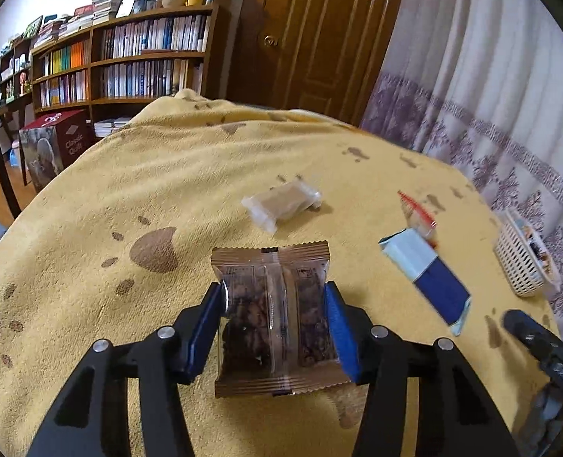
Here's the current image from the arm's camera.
Q: Along the viewing direction, how far away is pixel 406,118?
A: approximately 85.3 cm
Q: depth of pixel 299,297
A: approximately 11.1 cm
Q: Of the two, pixel 418,281 and pixel 154,274, which is closest to the camera?
A: pixel 154,274
